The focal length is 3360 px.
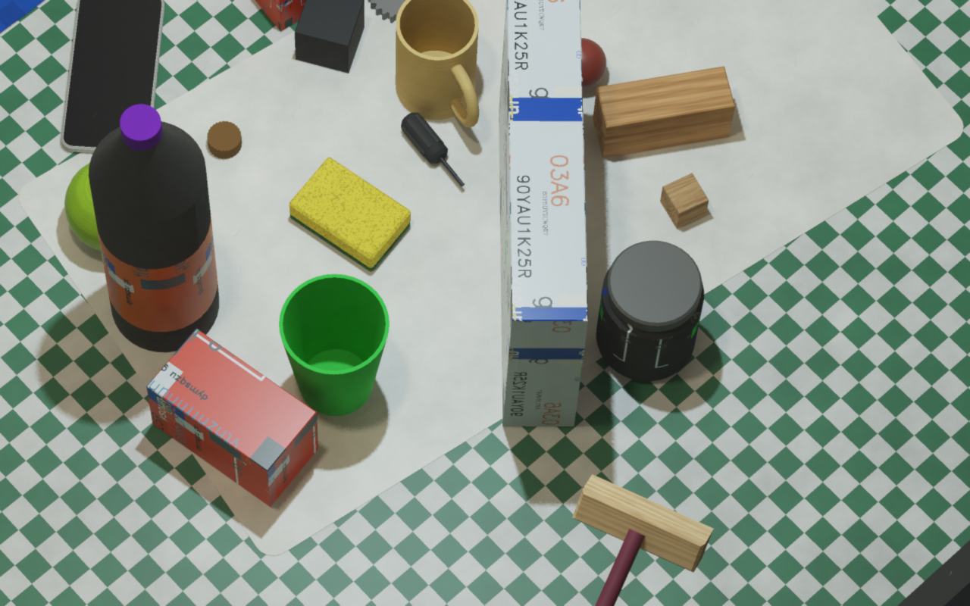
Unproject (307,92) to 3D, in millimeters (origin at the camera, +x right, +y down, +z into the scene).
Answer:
(-149, -176, 2808)

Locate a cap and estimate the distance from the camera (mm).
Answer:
(224, 139), 2771 mm

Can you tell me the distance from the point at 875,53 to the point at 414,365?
0.486 m

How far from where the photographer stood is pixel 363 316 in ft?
8.685

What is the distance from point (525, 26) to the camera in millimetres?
2608

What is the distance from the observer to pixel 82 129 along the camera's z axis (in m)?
2.778

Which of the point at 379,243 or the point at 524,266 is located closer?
the point at 524,266

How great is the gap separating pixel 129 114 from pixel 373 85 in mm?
408

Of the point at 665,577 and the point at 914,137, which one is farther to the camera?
the point at 914,137

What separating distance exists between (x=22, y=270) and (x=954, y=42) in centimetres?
80.7

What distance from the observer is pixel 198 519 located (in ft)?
8.676

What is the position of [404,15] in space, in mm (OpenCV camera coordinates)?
(-66, -235, 2739)

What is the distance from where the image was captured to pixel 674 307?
2.615m

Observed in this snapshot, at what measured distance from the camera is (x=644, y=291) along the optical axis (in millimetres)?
2620

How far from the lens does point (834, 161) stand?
2795 millimetres

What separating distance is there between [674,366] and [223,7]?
0.503 meters

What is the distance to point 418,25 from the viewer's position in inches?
109.36

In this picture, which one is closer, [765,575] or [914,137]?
[765,575]

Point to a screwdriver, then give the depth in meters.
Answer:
(427, 141), 2.769 meters
